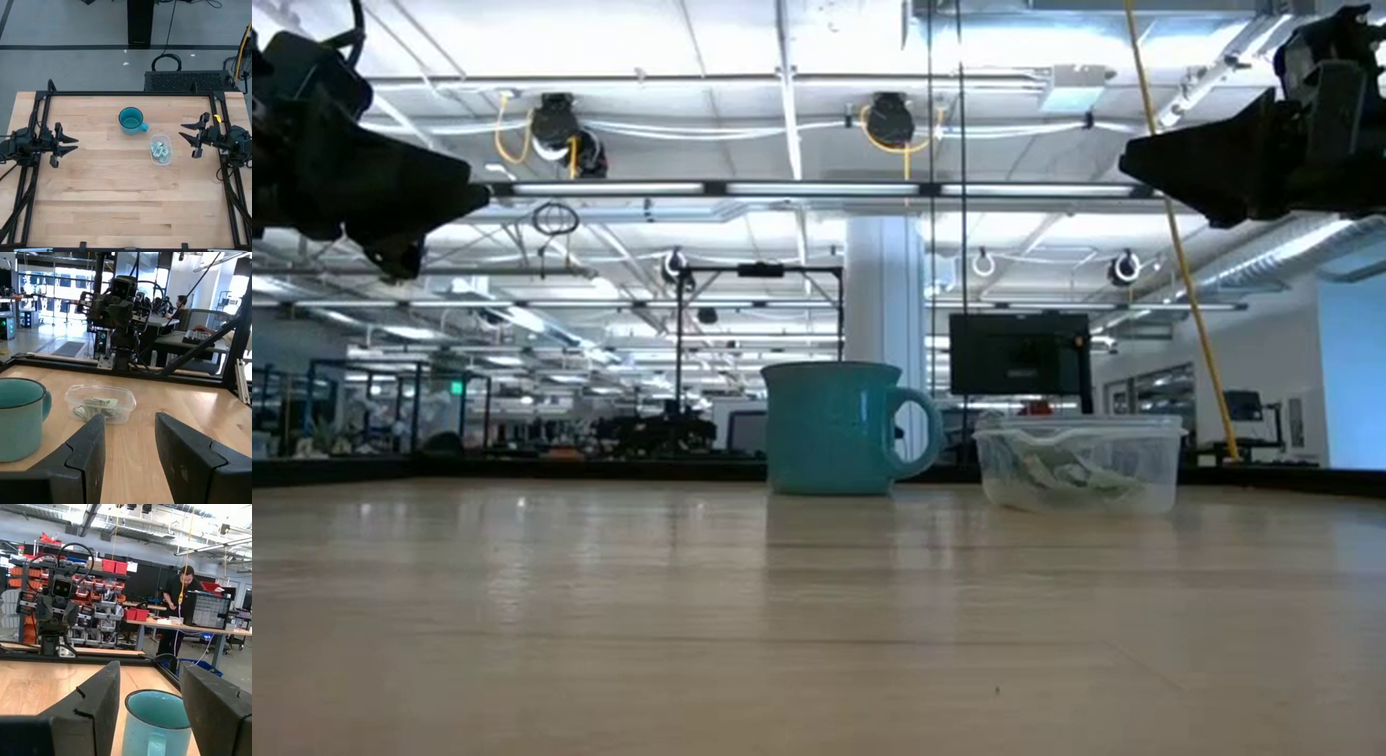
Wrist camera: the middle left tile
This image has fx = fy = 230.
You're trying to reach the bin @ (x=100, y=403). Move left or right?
left
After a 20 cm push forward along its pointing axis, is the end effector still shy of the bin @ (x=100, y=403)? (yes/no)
Yes.
